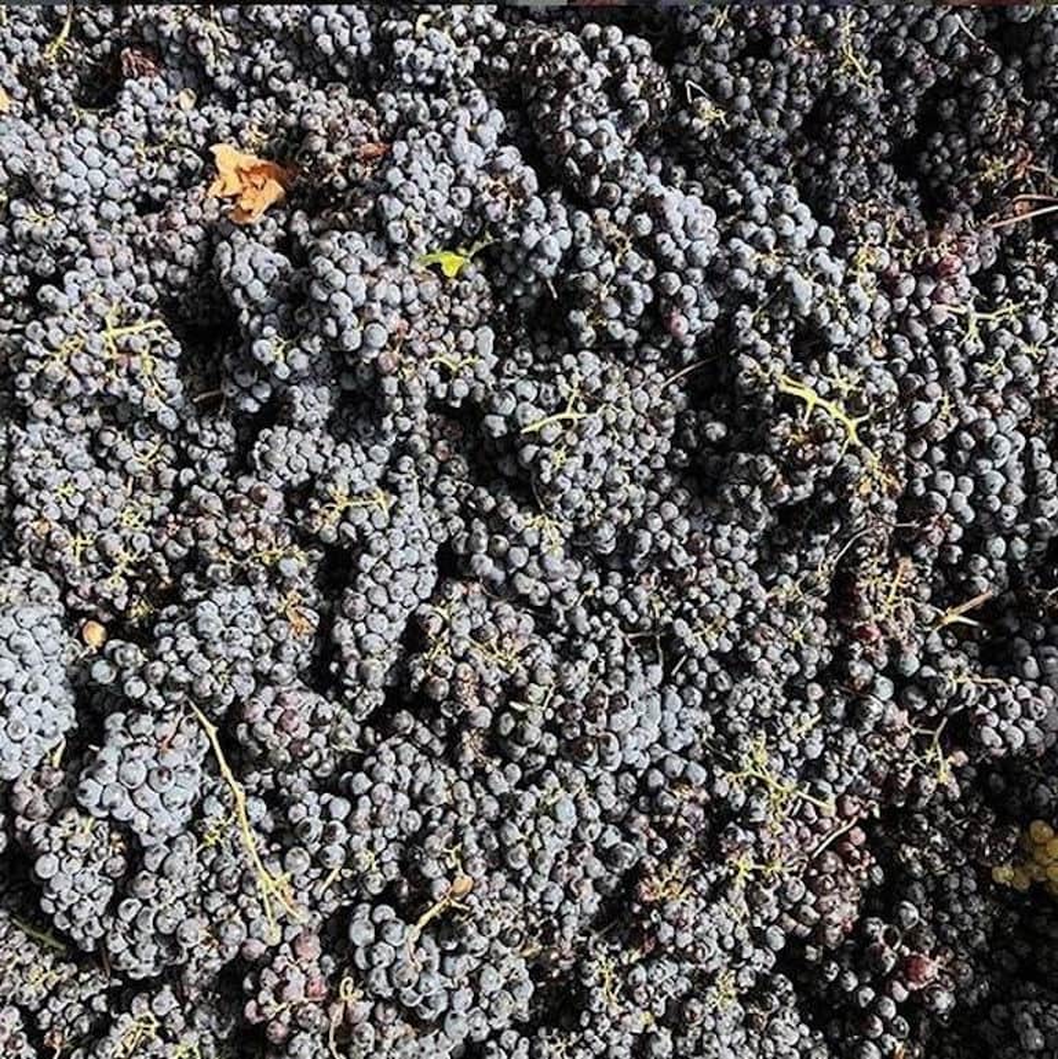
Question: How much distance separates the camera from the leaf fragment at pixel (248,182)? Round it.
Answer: 44 inches

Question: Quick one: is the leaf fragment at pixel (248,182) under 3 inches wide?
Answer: Yes

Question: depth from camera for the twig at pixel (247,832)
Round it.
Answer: 42 inches

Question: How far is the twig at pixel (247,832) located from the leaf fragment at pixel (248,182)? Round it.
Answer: 14 inches

